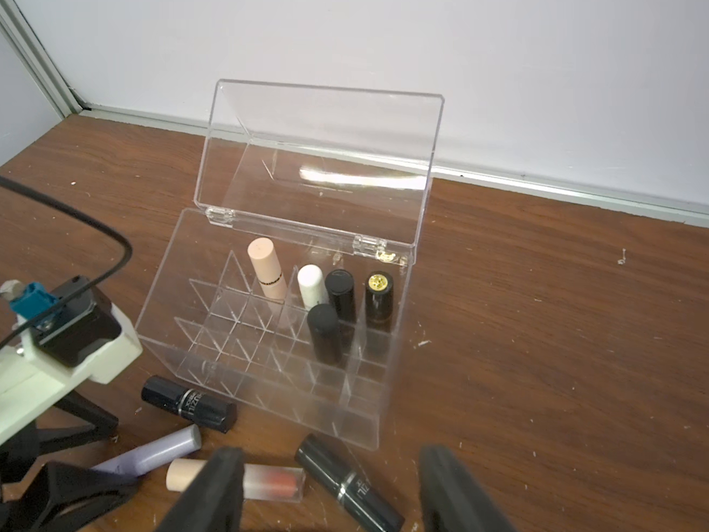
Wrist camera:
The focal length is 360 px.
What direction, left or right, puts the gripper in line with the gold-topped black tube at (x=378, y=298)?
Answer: From what I can see, right.
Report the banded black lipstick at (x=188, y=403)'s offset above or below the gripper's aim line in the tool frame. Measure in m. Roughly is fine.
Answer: You'd move 0.14 m down.
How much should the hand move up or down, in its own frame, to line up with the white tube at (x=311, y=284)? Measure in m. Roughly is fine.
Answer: For the arm to point straight at the white tube at (x=311, y=284), its up/down shift in the end effector's frame is 0.05 m down.
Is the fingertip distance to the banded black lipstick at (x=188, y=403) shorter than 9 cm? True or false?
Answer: false
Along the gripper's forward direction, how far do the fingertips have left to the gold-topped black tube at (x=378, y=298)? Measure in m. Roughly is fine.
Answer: Approx. 0.15 m.
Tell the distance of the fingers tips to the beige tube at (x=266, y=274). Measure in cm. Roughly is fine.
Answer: 19 cm from the fingertips.
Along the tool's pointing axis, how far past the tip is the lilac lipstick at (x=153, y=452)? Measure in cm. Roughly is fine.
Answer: Roughly 11 cm ahead of the tips.
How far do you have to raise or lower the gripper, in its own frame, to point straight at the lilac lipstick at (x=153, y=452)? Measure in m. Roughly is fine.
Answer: Go 0.15 m down.
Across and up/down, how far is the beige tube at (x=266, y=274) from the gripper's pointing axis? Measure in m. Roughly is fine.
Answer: It's 0.04 m left and 0.05 m down in the gripper's frame.
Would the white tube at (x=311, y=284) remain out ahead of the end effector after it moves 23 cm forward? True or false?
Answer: false
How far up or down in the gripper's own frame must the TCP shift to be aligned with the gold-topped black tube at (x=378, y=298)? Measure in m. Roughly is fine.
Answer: You'd move 0.05 m down.
